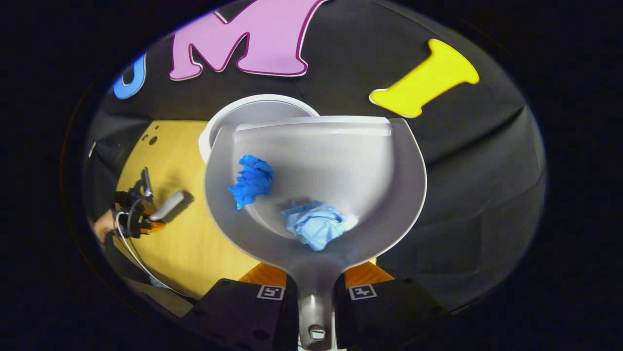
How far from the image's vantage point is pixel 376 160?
152 millimetres

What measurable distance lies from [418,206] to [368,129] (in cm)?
10.2

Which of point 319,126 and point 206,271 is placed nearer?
point 319,126

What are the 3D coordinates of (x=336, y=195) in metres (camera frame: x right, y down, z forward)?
(0.023, 0.018, 0.150)

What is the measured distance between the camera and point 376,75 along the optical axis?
0.761 feet

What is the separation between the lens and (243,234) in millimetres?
115

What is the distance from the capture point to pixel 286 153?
156mm

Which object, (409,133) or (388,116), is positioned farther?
(388,116)

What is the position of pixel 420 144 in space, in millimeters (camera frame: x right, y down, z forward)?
(378, -140, 439)

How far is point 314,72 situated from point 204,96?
0.337 m

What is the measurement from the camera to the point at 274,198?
152mm

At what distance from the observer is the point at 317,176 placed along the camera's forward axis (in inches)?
6.05

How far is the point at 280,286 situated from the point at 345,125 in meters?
0.166

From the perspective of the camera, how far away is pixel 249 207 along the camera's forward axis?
0.489 feet

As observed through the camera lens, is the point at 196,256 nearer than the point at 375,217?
No

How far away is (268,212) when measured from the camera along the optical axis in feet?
0.487

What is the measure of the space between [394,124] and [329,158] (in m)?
0.089

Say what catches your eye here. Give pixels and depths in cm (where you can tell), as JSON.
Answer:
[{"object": "yellow wood-grain desktop", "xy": [185, 244]}, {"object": "translucent grey plastic dustpan", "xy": [317, 166], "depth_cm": 15.5}, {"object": "dark blue crumpled paper wad", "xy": [252, 180]}, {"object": "pale blue crumpled paper wad", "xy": [315, 225]}, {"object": "white ribbed round garbage bin", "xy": [253, 109]}]
